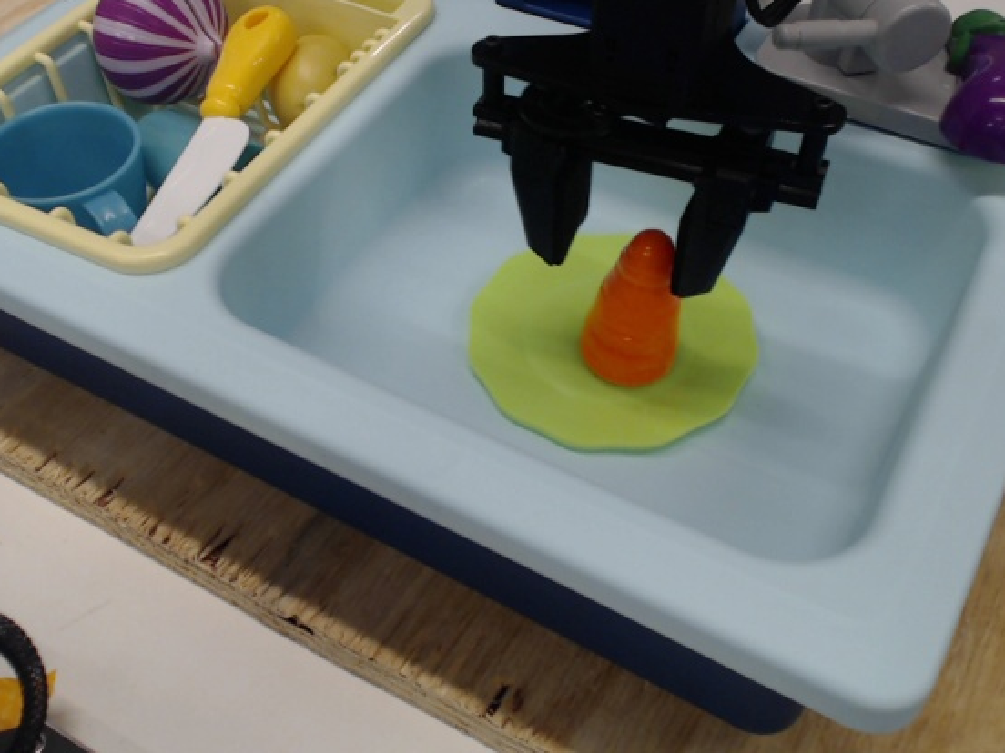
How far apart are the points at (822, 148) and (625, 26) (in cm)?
6.2
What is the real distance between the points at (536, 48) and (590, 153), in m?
0.03
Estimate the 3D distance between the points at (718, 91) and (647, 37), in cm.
2.8
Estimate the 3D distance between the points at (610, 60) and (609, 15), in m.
0.01
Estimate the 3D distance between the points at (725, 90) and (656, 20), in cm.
3.2
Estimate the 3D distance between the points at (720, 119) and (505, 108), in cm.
6.6
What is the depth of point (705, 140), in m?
0.31
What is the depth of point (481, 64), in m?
0.31
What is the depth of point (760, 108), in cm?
28.7
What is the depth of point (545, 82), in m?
0.30
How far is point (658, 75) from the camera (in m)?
0.28
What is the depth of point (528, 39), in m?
0.32
